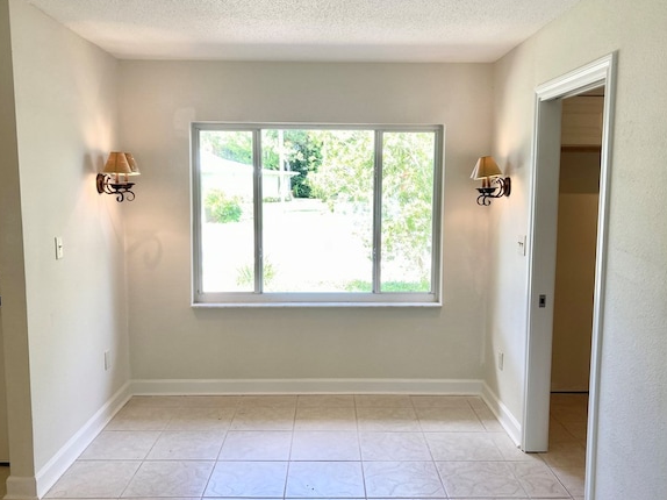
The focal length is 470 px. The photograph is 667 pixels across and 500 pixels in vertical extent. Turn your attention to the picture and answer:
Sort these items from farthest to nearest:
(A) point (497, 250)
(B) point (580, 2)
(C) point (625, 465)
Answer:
(A) point (497, 250) > (B) point (580, 2) > (C) point (625, 465)

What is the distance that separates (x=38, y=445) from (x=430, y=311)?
2.53 m

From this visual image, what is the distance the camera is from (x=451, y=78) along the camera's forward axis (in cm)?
336

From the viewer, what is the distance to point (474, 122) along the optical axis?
339 cm

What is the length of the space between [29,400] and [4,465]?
2.06 feet

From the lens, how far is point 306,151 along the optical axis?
3486 millimetres

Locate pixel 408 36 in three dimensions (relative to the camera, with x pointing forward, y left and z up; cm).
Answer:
(276, -44, 125)

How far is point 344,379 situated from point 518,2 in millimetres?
2658

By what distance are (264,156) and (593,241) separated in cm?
251

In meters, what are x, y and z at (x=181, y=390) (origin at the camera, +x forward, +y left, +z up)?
(3.55, 1.14, -1.05)

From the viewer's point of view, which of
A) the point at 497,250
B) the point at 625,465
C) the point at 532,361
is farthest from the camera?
the point at 497,250

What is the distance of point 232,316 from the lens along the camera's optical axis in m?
3.50

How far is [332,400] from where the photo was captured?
3.46 m

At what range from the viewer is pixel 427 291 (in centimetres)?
359

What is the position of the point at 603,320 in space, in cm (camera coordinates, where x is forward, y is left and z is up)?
(196, -113, -29)

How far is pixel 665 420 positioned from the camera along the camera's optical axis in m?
1.60

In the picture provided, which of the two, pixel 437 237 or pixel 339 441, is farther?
pixel 437 237

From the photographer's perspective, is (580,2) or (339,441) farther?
(339,441)

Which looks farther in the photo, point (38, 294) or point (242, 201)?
point (242, 201)

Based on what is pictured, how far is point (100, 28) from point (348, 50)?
57.2 inches

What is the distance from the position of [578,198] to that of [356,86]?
1.82 metres

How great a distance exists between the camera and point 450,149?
3400mm

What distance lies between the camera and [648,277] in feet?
5.56
